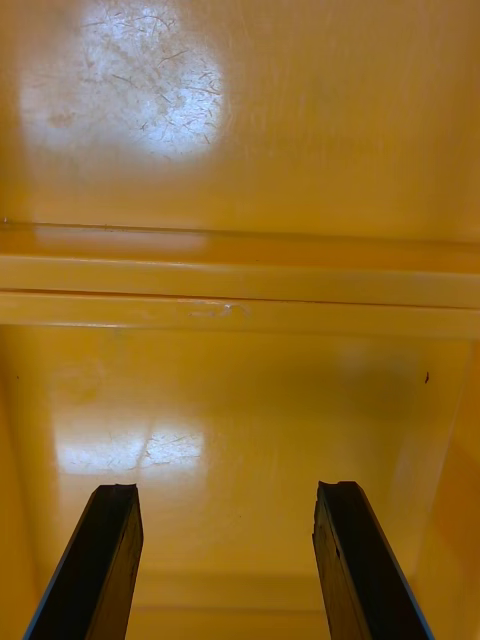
the point at (271,114) distance from lens = 20.5 cm.
estimated depth of the point at (312,364) = 25.0 cm.
the point at (172,368) depth estimate = 25.0 cm.
farther from camera (the point at (182,326) vs the point at (342,153)) = The point at (342,153).
